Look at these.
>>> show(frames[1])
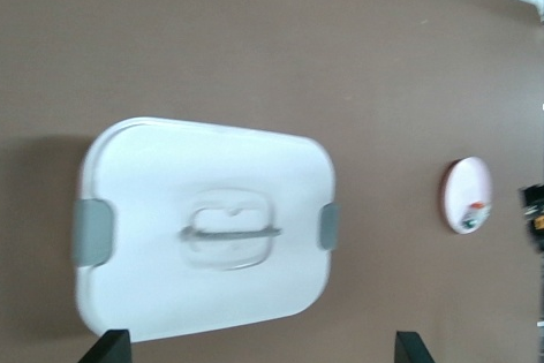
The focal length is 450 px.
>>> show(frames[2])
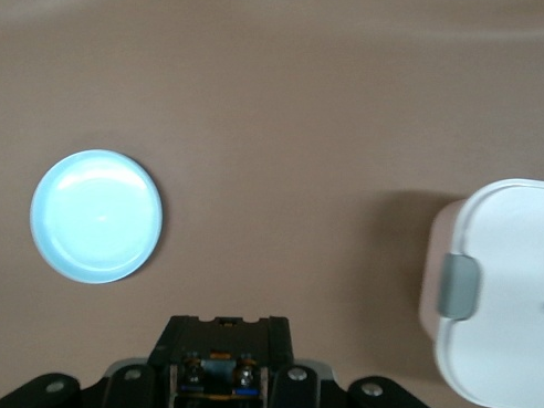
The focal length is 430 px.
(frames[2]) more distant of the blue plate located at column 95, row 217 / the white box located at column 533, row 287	the blue plate
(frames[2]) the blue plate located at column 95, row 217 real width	190 mm
